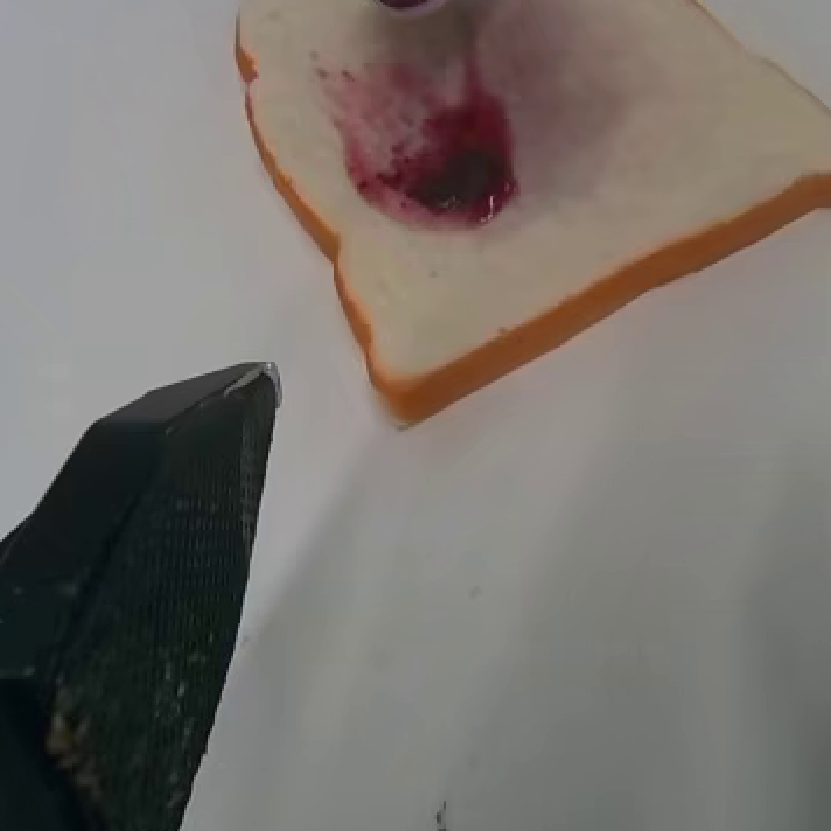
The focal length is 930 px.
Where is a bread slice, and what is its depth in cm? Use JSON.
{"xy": [657, 148], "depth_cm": 18.6}
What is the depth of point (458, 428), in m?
0.168
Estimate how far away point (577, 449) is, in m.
0.163
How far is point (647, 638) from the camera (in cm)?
14.2
